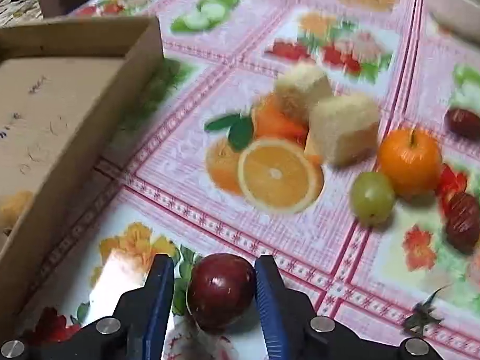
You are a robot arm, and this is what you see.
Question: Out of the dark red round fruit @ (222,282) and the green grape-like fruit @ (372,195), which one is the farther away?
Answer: The green grape-like fruit.

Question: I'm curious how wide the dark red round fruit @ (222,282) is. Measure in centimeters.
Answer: 2.3 cm.

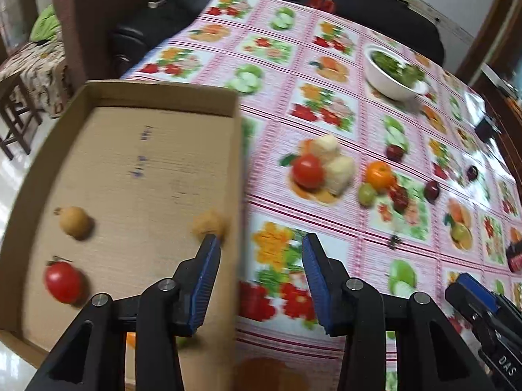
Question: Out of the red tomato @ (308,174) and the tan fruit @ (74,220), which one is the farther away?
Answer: The red tomato.

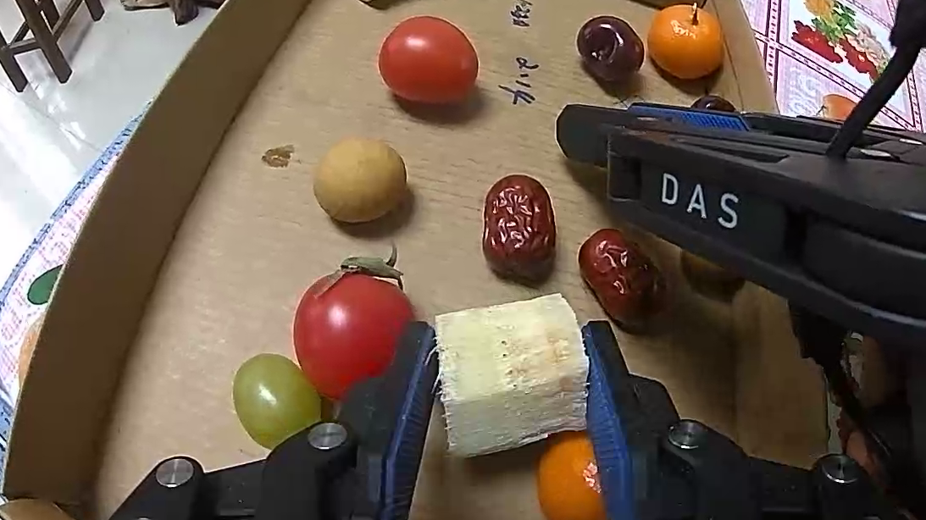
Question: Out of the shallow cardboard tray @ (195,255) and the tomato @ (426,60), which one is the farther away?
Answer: The tomato.

